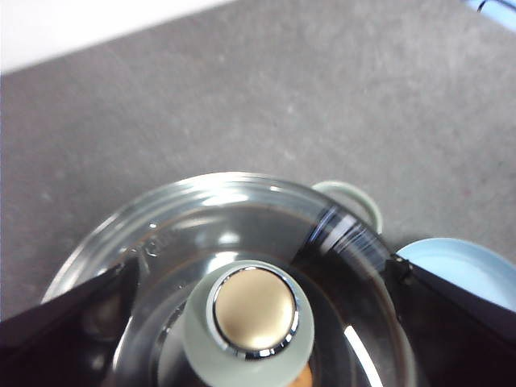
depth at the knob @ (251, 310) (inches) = 7
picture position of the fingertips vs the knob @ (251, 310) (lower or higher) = higher
